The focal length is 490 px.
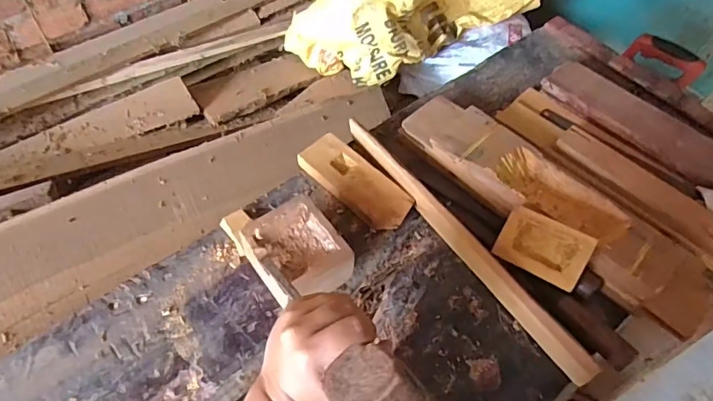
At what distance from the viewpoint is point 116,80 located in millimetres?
1228

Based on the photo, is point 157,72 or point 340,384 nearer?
point 340,384

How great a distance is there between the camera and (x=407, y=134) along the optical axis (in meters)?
0.660

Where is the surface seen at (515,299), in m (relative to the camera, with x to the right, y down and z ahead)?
(0.172, 0.107, 0.529)

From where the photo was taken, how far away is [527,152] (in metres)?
0.632

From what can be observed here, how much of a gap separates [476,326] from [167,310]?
1.120ft

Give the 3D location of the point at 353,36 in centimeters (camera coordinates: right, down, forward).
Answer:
(-0.8, -41.4, 123.7)

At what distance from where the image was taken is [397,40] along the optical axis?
1.241 m

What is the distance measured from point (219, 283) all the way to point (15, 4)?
40.18 inches

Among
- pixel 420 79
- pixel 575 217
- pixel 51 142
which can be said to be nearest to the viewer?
pixel 575 217

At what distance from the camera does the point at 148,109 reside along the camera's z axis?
122.6 centimetres

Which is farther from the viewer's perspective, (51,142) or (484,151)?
(51,142)

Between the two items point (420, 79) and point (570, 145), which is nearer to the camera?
point (570, 145)

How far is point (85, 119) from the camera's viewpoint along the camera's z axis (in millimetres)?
1196

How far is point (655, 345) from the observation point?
811 mm

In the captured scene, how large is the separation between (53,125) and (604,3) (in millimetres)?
1668

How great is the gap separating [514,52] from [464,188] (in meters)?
0.313

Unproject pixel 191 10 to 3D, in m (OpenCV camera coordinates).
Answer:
(-0.444, -0.513, 1.323)

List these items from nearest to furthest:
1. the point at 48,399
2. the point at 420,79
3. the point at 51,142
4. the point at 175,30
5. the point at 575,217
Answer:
the point at 48,399 < the point at 575,217 < the point at 51,142 < the point at 175,30 < the point at 420,79

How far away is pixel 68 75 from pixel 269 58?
0.564 m

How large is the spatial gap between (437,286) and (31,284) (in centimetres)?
70.6

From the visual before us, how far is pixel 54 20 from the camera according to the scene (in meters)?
1.217

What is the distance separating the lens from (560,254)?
54.4 cm
